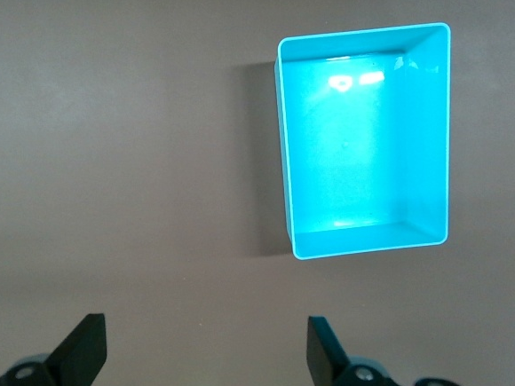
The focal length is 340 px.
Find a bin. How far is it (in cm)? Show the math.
Location: (431, 144)
Edges: (359, 31), (379, 250)
Size in the image = √((379 − 359)² + (250 − 31)²) = 220 px
True size ≈ 32.2 cm
Depth = focal length × true size ÷ size in the image = 340 × 32.2 ÷ 220 = 49.8 cm
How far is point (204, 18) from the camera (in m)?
0.55
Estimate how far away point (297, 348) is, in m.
0.66
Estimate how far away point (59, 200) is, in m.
0.60
